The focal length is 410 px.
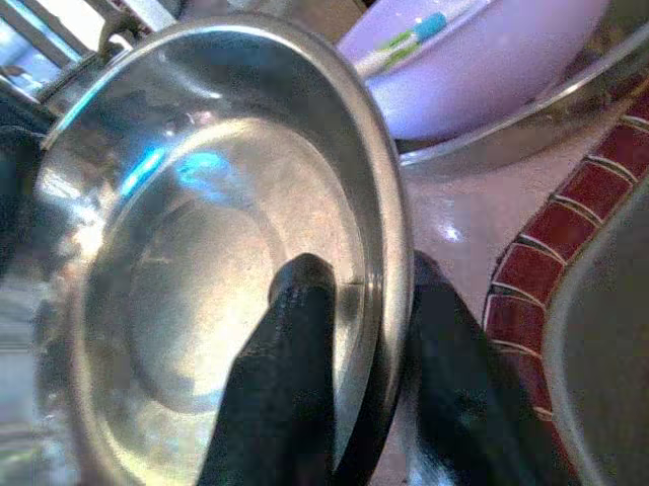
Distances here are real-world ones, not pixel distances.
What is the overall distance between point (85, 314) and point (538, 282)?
0.172m

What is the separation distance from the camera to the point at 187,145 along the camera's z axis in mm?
157

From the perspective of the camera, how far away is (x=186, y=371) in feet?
0.442

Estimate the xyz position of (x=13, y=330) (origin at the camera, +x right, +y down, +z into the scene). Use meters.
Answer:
(-0.123, 0.037, 0.159)

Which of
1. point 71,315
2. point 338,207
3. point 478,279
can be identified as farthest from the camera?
point 71,315

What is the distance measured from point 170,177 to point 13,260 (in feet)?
0.228

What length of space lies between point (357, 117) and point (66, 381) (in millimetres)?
153

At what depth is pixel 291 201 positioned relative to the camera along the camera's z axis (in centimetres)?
12.6

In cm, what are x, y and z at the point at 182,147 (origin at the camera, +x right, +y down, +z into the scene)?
(-5.6, -3.5, 15.9)

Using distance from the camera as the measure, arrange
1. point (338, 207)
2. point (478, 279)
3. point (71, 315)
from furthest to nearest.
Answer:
point (71, 315)
point (478, 279)
point (338, 207)

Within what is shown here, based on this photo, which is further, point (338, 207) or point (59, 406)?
point (59, 406)

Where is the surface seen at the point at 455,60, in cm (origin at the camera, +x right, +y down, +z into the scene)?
(4.6, -6.2, 14.2)

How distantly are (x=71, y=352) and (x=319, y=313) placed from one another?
0.459 ft

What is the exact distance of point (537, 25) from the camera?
13.9cm

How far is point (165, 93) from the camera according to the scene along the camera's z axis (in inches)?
5.71

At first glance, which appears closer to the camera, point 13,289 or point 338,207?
point 338,207

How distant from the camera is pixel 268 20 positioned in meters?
0.106

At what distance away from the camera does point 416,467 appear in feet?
0.210

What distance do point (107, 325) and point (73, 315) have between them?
1.7cm

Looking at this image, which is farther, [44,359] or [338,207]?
[44,359]

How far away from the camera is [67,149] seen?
0.157 meters

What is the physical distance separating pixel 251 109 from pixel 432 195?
3.72 inches

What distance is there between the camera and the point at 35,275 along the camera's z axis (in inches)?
6.43
